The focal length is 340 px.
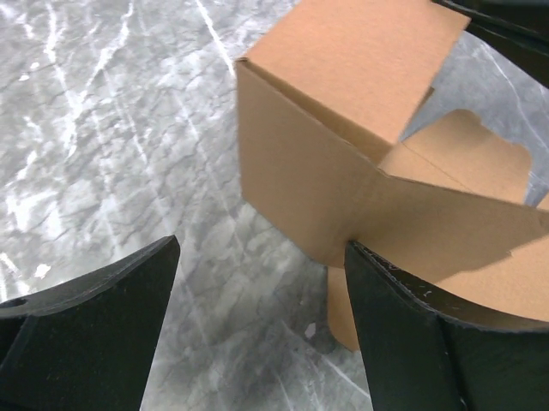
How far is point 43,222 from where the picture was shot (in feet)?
0.578

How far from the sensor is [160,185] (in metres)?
0.195

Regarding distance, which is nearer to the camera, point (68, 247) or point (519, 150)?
point (68, 247)

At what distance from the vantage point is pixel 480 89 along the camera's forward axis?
275mm

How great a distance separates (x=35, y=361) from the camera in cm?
6.2

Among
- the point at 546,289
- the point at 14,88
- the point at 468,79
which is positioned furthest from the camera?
the point at 468,79

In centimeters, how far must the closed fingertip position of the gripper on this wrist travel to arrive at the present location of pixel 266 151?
4.3

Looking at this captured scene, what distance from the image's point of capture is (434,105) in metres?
0.259

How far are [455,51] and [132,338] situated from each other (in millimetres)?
323

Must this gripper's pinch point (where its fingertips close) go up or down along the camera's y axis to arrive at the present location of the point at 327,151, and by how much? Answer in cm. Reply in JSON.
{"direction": "up", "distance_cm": 3.8}

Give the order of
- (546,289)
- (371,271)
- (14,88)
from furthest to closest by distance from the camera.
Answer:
(546,289) > (14,88) > (371,271)

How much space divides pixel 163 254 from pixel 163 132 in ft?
0.337

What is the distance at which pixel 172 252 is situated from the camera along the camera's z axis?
144 millimetres

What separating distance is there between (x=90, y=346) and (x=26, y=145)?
160mm

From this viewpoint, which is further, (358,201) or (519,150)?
(519,150)

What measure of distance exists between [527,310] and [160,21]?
313 mm

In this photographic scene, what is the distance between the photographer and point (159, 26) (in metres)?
0.235

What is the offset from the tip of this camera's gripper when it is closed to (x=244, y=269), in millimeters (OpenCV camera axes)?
(-10, 17, 38)

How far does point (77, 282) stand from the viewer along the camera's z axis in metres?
0.092

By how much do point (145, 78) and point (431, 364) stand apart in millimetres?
223

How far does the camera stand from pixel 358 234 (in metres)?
0.148

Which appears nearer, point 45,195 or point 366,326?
point 366,326

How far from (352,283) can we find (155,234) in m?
0.110

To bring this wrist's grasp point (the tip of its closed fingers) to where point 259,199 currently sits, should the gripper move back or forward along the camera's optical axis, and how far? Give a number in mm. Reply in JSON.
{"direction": "forward", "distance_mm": 38}

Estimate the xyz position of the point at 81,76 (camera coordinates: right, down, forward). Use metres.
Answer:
(-0.121, -0.083, 0.210)

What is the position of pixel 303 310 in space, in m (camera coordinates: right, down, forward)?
(0.017, 0.057, 0.186)

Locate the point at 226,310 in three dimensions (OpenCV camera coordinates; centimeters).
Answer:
(-2.5, 5.5, 17.8)
